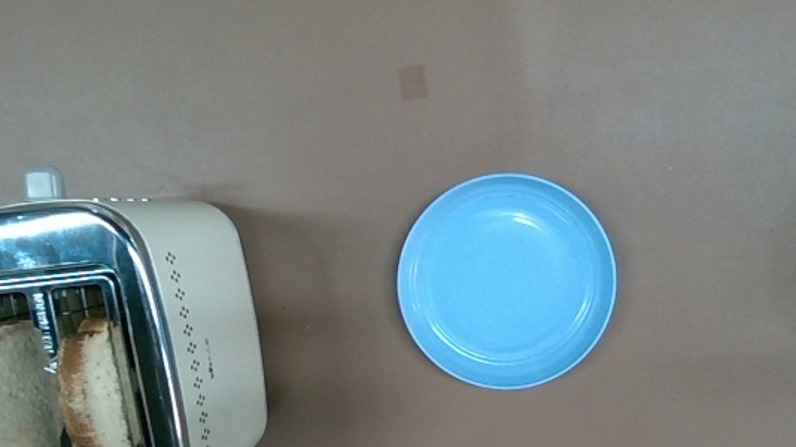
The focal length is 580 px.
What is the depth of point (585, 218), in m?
0.518
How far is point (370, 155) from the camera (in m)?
0.534
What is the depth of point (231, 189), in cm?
54.3
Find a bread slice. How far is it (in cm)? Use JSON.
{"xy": [11, 425], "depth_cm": 37.7}
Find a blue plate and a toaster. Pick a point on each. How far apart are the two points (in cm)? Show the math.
Blue plate: at (507, 264), depth ≈ 53.6 cm
Toaster: at (154, 265), depth ≈ 38.3 cm
Difference across the image ≈ 25.3 cm
Depth difference = 53.6 − 38.3 = 15.3 cm
Straight-line distance = √(difference across the image² + depth difference²) = √(25.3² + 15.3²) = 29.6 cm
